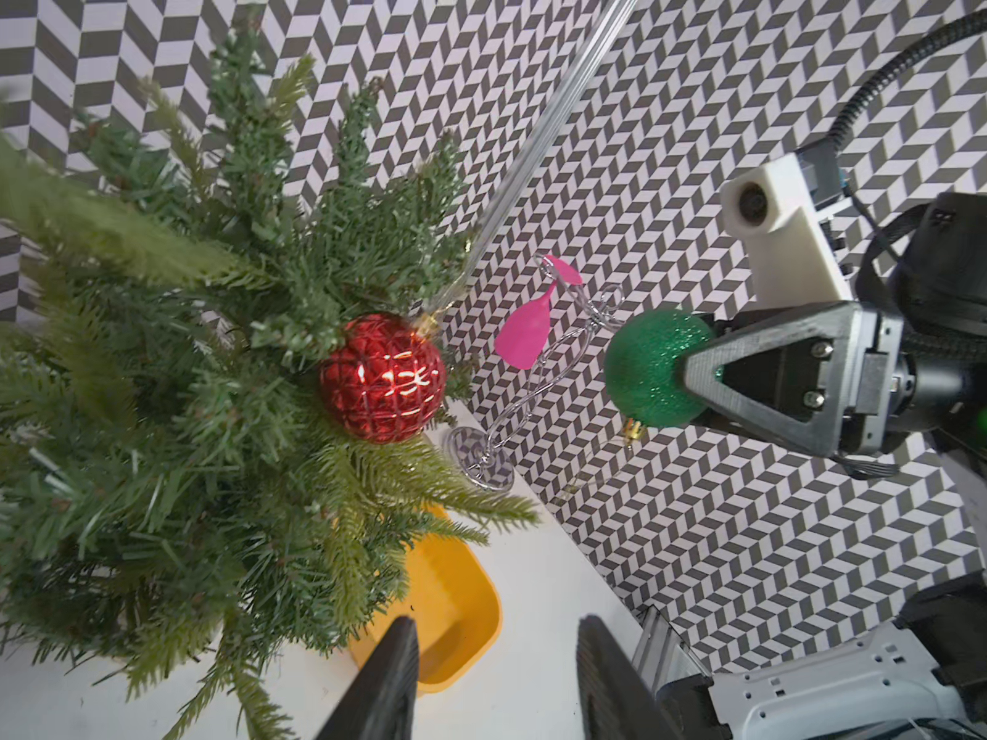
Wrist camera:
The end effector points straight at the red bauble at column 383, row 378 after shifting 1.3in left and 0.6in up.
In the pointing direction, the distance still to close between the jaws and the red bauble at column 383, row 378 is 3.5in.
